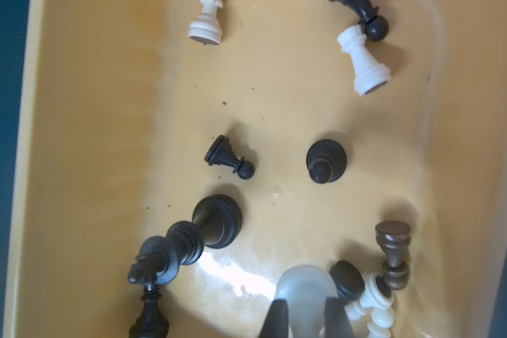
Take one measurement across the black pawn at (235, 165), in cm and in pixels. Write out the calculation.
Actual size ≈ 2.4 cm
Edge pixels: (211, 145), (249, 178)
Size in pixels = sqrt((249 - 211)^2 + (178 - 145)^2) = 50 px
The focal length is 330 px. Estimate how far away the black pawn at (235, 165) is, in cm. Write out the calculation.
Depth = focal length * actual size / size in pixels = 330 * 2.4 / 50 = 15.8 cm
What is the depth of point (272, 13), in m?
0.167
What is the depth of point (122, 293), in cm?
17.6
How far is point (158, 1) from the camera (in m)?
0.161
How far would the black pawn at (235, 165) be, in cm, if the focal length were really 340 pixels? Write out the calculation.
Depth = focal length * actual size / size in pixels = 340 * 2.4 / 50 = 16.3 cm
